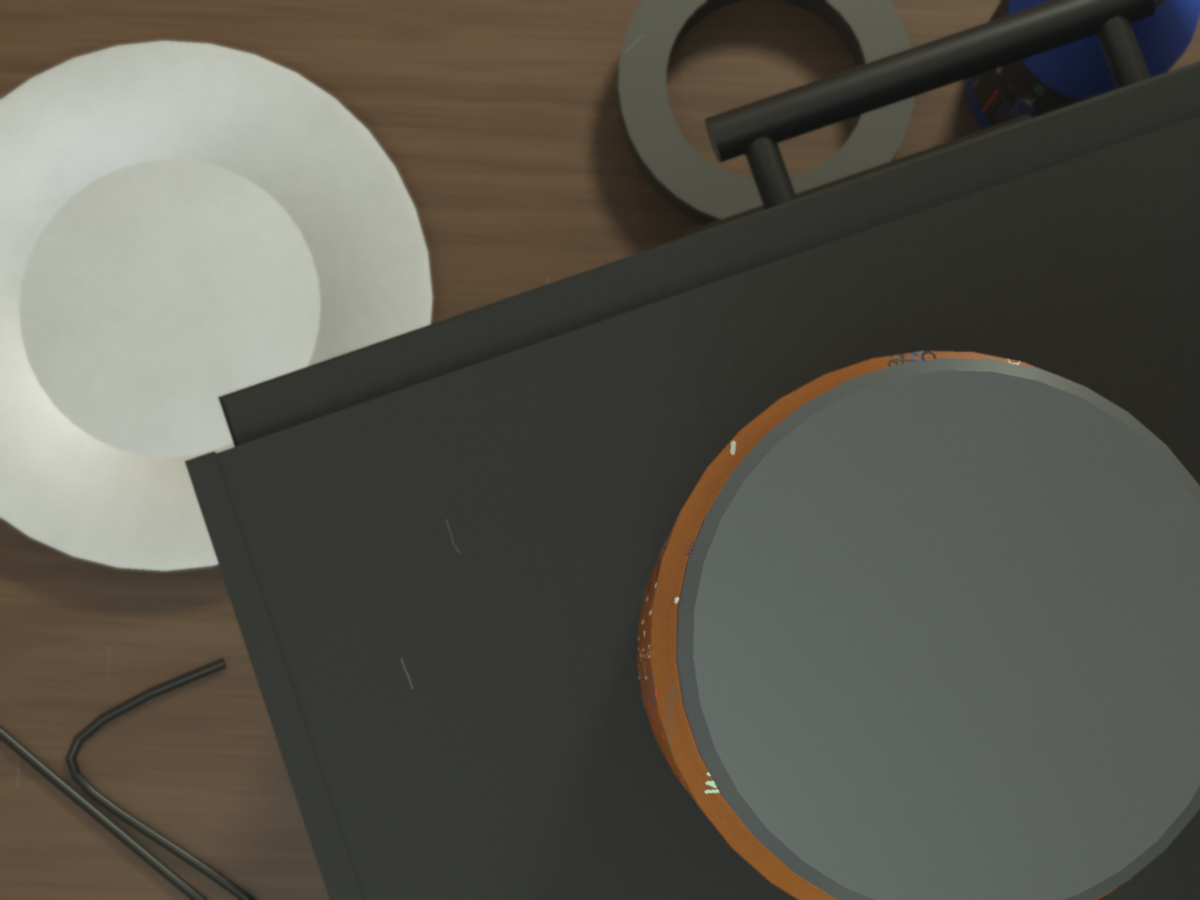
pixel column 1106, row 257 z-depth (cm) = 48.0
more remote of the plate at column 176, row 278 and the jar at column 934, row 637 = plate
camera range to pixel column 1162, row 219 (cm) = 48.1
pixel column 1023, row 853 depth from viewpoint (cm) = 32.6
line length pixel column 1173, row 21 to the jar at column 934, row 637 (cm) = 52.1
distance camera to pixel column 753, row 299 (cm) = 47.9
